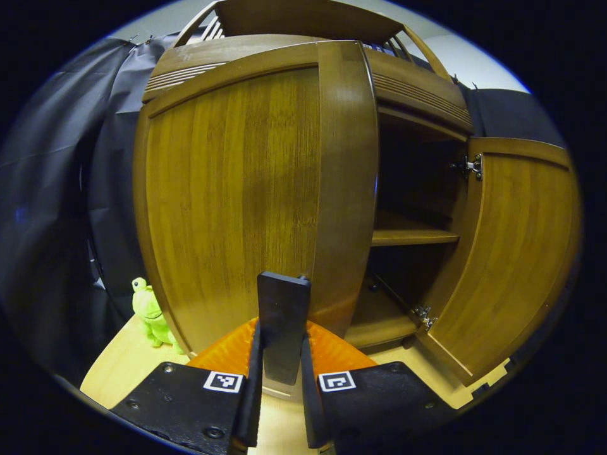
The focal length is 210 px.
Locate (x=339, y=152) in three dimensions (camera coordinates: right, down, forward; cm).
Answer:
(1.8, -4.1, 9.1)

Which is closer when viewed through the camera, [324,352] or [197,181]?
[324,352]

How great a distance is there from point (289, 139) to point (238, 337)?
5.03 inches

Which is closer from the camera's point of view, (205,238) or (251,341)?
(251,341)

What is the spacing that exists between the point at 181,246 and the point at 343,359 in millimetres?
139

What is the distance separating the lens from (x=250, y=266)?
12.4cm

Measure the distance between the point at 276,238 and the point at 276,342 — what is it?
7.1 cm

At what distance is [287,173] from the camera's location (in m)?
0.10

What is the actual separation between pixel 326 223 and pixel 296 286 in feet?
0.12

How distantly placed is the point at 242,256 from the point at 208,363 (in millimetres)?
77

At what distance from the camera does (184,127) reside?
105mm

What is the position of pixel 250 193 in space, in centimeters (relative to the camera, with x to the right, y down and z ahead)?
(-3.0, -2.3, 11.2)

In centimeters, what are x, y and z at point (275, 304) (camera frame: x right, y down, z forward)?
(-1.4, 4.6, 9.8)

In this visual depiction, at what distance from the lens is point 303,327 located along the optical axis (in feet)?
0.31

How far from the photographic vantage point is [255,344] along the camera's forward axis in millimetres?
88

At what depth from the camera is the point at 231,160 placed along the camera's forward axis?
108mm

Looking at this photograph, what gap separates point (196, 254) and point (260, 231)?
0.06 metres

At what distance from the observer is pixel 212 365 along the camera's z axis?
6.4 cm

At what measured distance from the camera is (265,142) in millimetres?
102

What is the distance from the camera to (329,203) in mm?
97

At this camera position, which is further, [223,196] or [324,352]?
[223,196]
